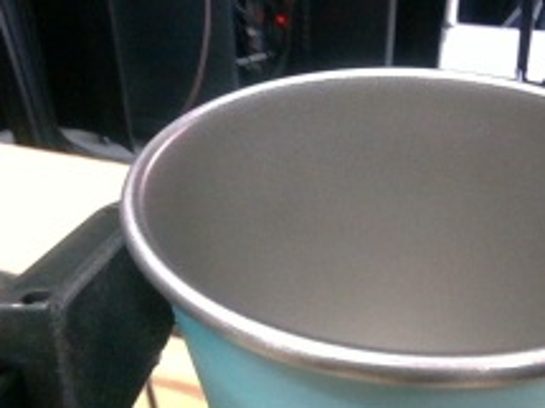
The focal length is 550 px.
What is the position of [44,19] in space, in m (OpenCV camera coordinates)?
(-0.579, -0.477, 1.489)

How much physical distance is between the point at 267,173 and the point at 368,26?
160.3 cm

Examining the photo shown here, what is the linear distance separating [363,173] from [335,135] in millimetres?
11

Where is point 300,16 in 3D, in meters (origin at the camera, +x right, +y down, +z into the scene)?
(0.104, -0.666, 1.950)

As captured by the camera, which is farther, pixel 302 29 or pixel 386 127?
pixel 302 29

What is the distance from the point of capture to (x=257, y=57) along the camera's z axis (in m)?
1.967

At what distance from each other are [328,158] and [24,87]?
1.495m

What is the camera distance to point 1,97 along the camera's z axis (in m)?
1.470

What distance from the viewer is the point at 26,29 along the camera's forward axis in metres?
1.416

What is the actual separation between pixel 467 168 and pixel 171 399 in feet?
0.699

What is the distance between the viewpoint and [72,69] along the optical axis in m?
1.561

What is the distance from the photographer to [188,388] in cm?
28.4

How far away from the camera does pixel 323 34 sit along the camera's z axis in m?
1.865

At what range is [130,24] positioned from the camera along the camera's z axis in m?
1.455

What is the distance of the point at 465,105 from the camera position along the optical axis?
4.48 inches

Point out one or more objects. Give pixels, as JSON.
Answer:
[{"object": "light-blue cup", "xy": [401, 399]}]

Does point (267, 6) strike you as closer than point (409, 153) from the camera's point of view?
No
